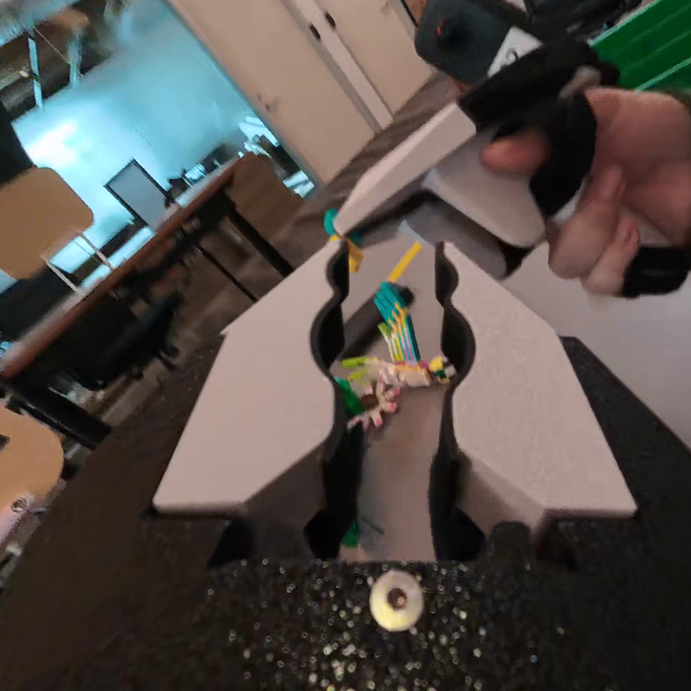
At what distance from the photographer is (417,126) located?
371.6cm

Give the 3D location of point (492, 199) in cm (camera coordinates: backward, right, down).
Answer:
(-15.8, 5.6, -5.6)

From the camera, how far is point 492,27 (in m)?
0.206

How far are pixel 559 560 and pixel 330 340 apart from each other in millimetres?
61

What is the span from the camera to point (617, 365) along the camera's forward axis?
32.8cm

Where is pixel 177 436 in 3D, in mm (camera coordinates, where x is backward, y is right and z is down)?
(-78, -27, 14)

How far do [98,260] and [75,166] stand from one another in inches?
28.56

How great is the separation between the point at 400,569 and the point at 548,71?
0.579 ft

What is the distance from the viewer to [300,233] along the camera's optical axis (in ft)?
12.500

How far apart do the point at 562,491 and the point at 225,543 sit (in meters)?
0.048

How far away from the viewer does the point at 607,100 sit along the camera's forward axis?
0.163 m

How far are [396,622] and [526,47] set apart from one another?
0.255 meters

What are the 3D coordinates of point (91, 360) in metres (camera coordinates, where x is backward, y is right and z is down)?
(-2.378, -1.239, 0.043)

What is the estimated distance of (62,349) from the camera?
1617 mm

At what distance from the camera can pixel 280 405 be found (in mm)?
82

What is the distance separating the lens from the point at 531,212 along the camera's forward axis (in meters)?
0.161

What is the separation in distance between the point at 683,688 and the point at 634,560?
0.014 metres

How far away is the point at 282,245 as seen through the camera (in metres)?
3.869
